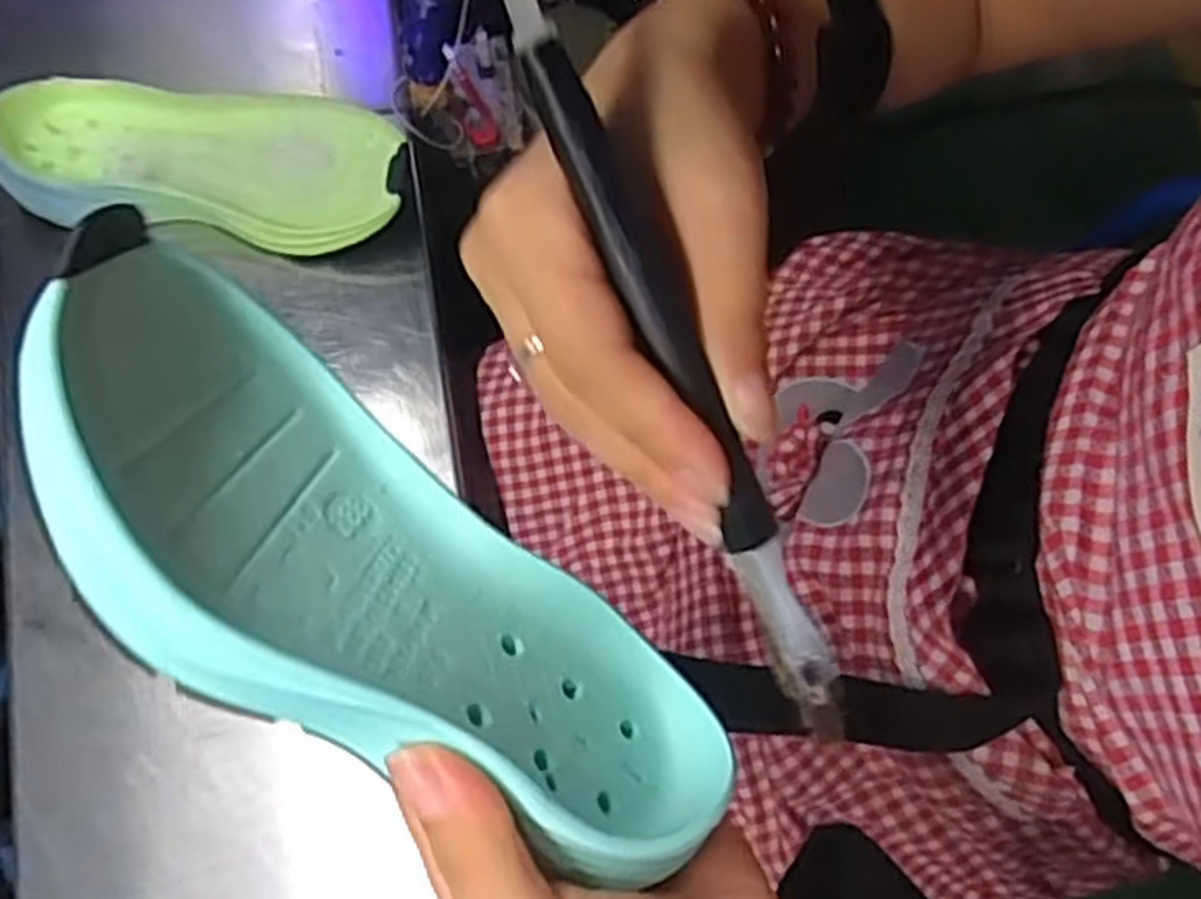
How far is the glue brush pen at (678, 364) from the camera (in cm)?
21.7
